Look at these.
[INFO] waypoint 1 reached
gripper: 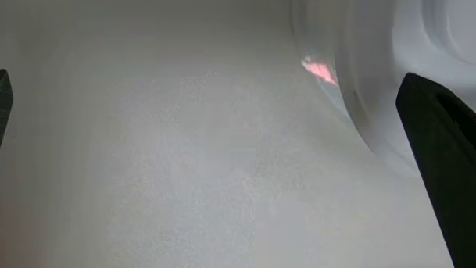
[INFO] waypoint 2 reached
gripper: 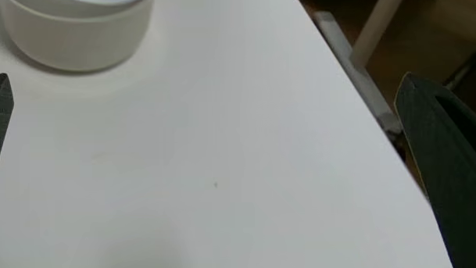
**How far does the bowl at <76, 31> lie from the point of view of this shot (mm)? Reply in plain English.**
Its depth is about 304 mm.

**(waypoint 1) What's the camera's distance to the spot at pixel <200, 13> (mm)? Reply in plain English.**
Depth: 166 mm.

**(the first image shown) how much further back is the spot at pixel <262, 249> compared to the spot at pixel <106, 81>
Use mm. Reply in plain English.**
39 mm.

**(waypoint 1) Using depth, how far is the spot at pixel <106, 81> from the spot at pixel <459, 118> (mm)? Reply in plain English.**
Around 104 mm, point to point.

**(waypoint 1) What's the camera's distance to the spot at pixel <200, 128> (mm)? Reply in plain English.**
I'd say 180 mm.

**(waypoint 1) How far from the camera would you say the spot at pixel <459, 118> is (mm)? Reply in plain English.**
Estimated at 114 mm.

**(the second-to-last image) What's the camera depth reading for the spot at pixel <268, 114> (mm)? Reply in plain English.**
Somewhere near 185 mm.

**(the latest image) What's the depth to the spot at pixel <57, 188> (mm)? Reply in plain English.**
Its depth is about 283 mm.

